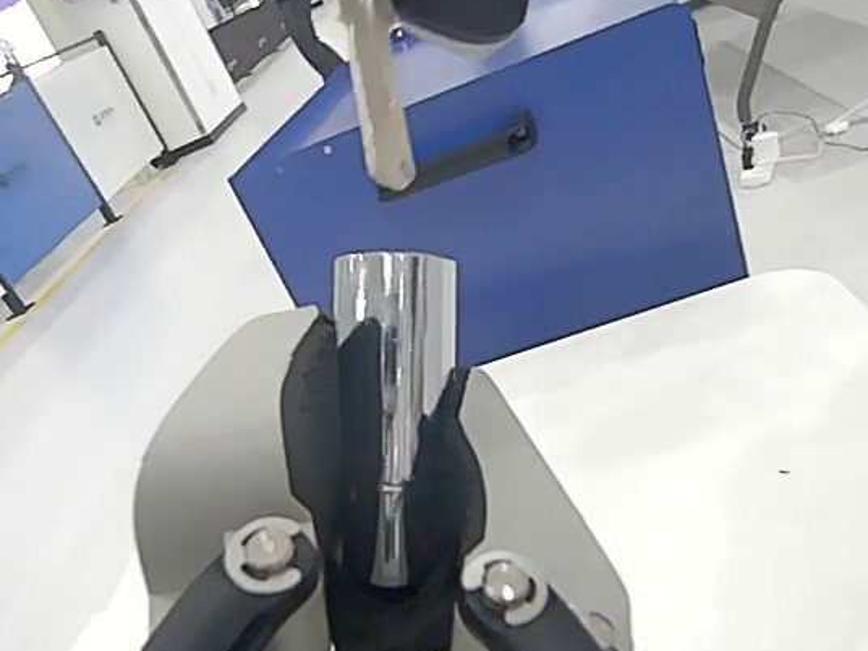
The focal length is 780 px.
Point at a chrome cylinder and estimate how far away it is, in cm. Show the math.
Position in the image: (394, 303)
Edge pixels: (395, 253), (395, 587)
Apparent span = 587 - 253 = 334 px
True span ≈ 5.0 cm
Distance = focal length × true span / apparent span = 780 × 5.0 / 334 = 11.7 cm
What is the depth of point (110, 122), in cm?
578.9
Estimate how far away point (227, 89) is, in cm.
689.3
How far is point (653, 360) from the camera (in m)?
0.59
